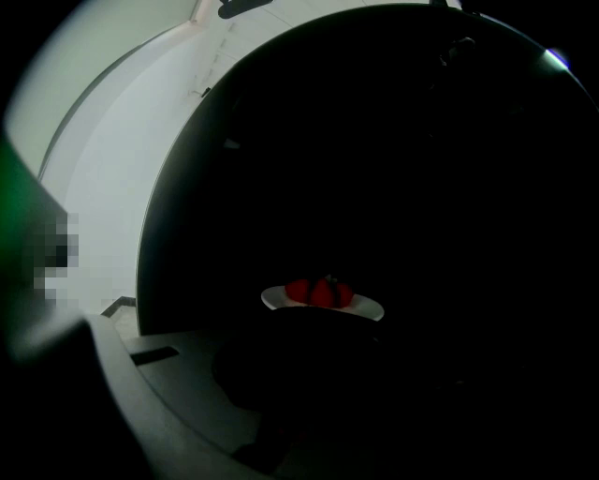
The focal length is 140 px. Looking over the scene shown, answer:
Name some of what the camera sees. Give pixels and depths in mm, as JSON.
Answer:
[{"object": "fridge", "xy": [422, 187], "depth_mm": 233}]

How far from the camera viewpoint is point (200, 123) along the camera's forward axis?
0.11 metres

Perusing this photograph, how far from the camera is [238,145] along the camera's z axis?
0.533 ft
